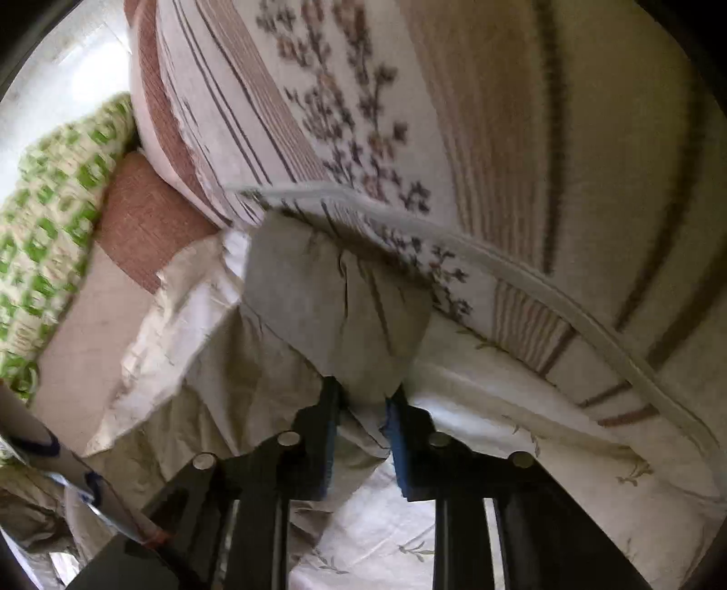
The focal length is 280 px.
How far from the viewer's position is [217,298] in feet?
0.776

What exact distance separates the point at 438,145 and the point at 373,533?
6.45 inches

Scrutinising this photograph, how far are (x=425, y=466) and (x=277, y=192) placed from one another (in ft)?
0.469

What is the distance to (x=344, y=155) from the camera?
0.266 feet

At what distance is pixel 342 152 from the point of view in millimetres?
80

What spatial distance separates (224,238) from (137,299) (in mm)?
130

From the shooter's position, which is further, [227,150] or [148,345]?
[148,345]

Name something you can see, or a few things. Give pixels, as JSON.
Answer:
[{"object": "sleeve", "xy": [336, 308]}]

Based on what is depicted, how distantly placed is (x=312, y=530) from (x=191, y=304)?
0.231 metres

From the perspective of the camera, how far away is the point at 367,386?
107 mm

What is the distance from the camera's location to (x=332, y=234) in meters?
0.140

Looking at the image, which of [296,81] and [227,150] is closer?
[296,81]

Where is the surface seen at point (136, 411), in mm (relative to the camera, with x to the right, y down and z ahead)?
(-261, 116, 234)

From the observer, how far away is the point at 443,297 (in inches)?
4.53

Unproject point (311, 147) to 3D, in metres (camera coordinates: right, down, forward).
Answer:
(-0.017, -0.059, 0.087)

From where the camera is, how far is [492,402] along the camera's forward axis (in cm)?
11.2

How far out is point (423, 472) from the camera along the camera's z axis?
2.54 inches

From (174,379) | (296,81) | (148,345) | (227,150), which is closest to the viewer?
(296,81)
